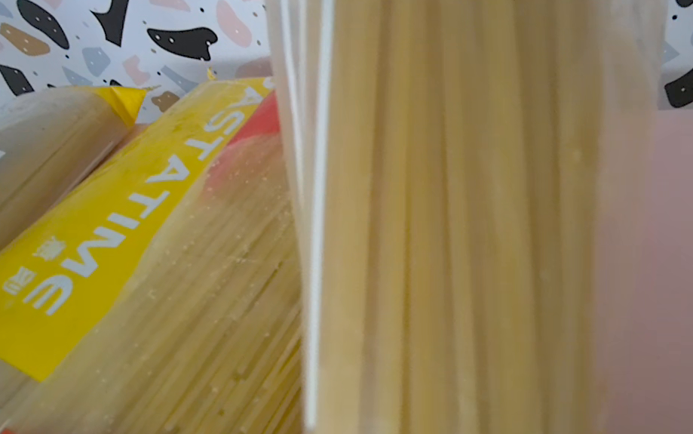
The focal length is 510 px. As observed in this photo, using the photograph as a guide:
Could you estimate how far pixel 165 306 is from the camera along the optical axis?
0.150 metres

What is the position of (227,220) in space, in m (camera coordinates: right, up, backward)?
(-0.034, -0.001, -0.165)

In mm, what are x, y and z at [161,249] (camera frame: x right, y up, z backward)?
(-52, -9, -166)

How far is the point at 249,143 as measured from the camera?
0.185 m

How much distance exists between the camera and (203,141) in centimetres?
22.1

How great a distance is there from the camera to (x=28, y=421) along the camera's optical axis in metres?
0.142

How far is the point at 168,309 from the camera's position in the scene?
0.149 metres

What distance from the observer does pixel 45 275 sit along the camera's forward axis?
19.5cm

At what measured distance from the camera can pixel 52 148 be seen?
0.261 meters

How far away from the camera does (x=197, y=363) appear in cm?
13.9

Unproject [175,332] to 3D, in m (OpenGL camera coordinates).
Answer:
(-0.043, -0.029, -0.145)

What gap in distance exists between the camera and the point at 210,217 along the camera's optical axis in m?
0.167
